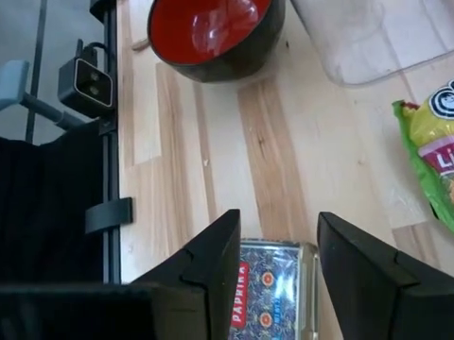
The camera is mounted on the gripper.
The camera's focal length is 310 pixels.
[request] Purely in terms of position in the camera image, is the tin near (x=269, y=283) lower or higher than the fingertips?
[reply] lower
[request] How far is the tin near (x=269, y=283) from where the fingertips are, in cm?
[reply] approximately 8.7 cm
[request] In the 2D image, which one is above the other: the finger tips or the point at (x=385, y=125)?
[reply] the point at (x=385, y=125)
